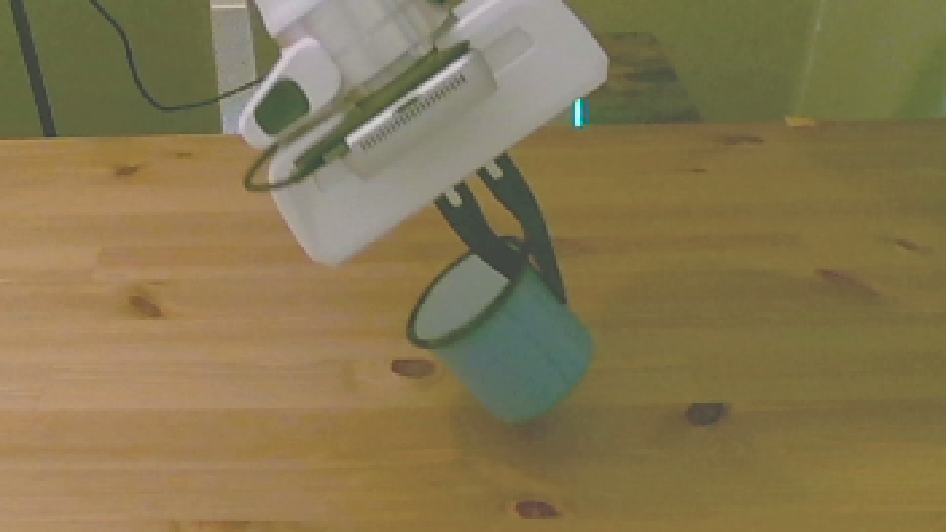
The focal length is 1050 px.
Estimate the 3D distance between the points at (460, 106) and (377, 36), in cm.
6.7
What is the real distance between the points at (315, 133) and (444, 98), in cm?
7.3
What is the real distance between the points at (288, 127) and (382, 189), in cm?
6.5
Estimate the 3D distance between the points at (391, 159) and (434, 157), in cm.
2.4
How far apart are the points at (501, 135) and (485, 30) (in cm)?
5.8
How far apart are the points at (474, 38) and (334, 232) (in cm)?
13.2
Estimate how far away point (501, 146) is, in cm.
58.0
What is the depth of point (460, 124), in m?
0.58
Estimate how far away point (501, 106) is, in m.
0.57
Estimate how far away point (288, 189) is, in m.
0.58
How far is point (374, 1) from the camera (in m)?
0.53
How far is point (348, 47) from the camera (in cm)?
53.9
